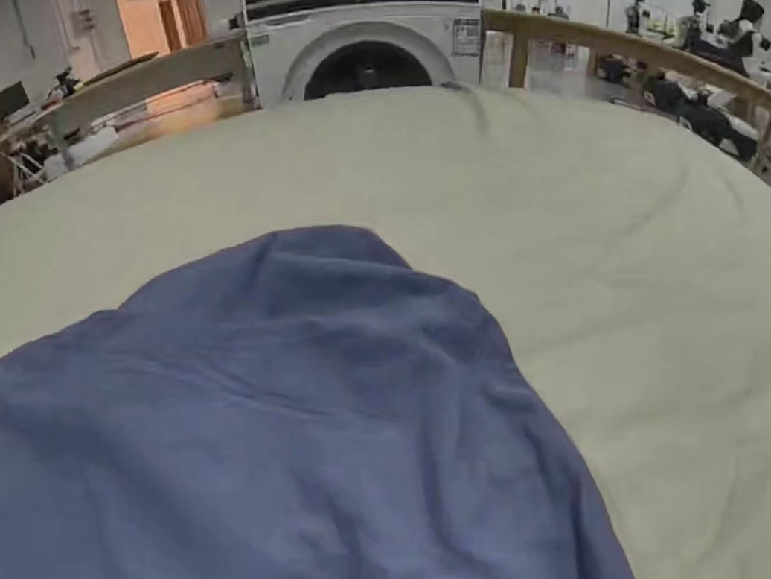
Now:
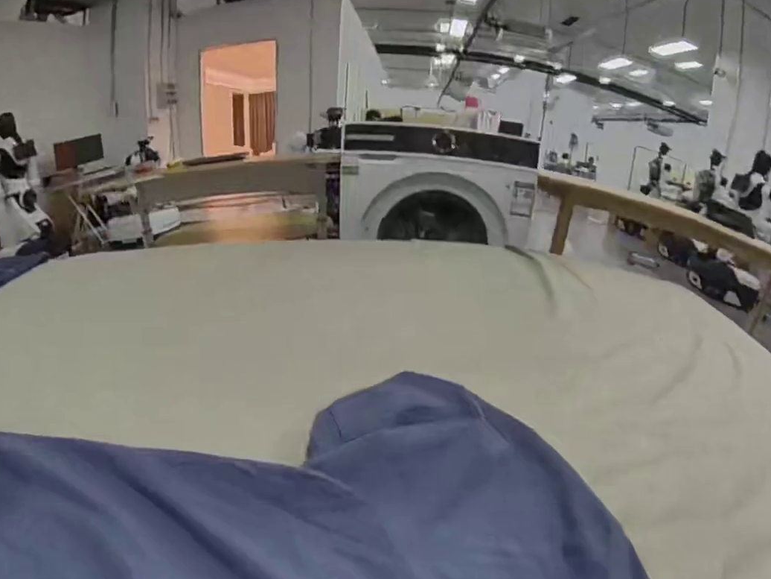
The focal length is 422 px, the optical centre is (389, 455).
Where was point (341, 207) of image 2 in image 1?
[257, 79]
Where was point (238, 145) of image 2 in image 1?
[161, 49]
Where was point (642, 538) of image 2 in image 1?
[589, 456]
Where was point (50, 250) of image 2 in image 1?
out of view
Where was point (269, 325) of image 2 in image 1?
[125, 230]
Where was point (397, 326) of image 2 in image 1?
[268, 191]
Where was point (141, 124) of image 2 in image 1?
[61, 58]
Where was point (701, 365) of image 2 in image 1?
[690, 196]
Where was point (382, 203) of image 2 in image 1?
[304, 67]
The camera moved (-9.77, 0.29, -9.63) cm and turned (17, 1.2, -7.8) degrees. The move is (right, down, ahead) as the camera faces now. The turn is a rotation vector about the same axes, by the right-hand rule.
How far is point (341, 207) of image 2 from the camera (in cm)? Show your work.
Same point in image 1: (257, 79)
Lens distortion: too large to triangulate
Depth by eye ≈ 112.3 cm
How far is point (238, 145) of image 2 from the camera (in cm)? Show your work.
Same point in image 1: (161, 49)
Lens distortion: too large to triangulate
Depth by eye ≈ 496.6 cm
